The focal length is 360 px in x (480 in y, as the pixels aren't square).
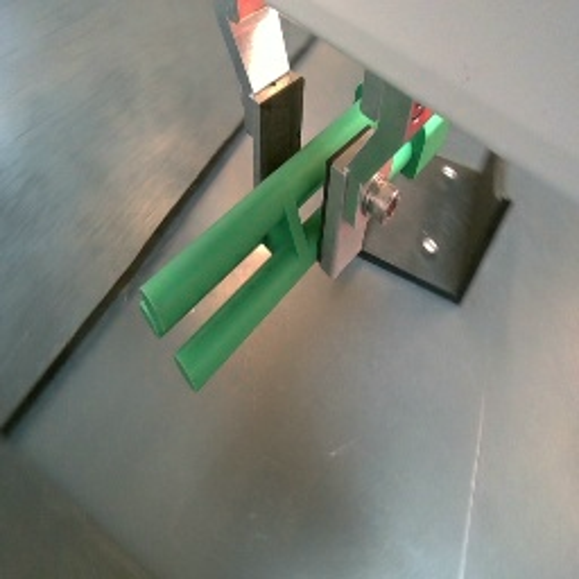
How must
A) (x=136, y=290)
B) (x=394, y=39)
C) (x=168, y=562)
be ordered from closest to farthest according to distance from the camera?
(x=394, y=39), (x=168, y=562), (x=136, y=290)

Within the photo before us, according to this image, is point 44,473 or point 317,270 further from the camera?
point 317,270

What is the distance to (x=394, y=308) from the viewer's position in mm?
256

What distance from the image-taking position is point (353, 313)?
0.832 feet

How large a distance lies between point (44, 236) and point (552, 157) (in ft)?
0.853

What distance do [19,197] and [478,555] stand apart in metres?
0.308

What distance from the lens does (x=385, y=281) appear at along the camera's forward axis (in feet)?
0.879

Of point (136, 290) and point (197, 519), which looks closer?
point (197, 519)

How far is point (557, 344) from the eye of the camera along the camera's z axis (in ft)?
0.800

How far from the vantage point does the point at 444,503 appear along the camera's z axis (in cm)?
19.5

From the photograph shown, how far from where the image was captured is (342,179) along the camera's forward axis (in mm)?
115

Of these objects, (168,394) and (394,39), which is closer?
(394,39)

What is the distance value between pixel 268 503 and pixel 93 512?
0.309 ft

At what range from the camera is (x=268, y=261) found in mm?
138

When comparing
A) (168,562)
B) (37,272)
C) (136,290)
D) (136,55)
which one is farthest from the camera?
(136,55)

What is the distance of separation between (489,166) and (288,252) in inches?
8.39

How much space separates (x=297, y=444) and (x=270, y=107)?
14.2 centimetres

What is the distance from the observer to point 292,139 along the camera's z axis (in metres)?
0.153

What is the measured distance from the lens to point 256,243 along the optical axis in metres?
0.126

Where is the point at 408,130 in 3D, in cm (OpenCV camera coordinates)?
(3.8, -3.7, 10.7)

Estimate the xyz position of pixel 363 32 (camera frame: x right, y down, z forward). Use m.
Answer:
(0.016, -0.039, 0.070)

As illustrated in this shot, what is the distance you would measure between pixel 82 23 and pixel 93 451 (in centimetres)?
22.9

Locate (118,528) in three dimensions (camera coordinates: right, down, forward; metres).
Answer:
(-0.087, 0.094, 0.186)
